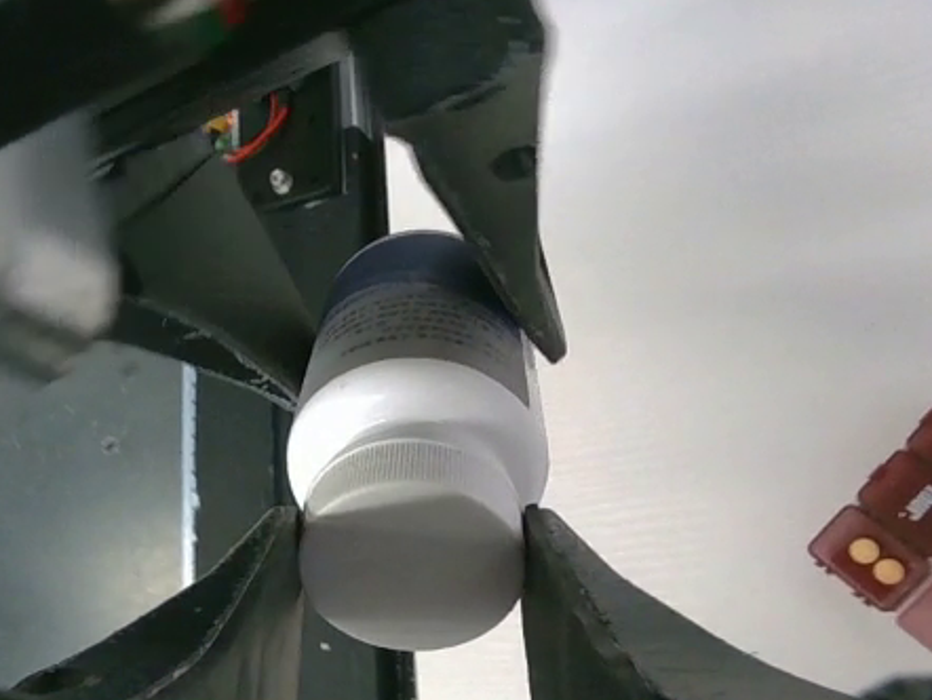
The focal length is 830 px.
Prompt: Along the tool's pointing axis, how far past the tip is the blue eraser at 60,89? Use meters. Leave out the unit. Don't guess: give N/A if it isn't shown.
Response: N/A

Prompt: how much further does the gripper need to advance to be level with the containers at 920,502
Use meters. Leave out the unit. Don't guess: give N/A if it isn't shown.
Response: 0.098

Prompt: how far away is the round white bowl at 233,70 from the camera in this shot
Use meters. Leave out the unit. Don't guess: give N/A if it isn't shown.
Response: N/A

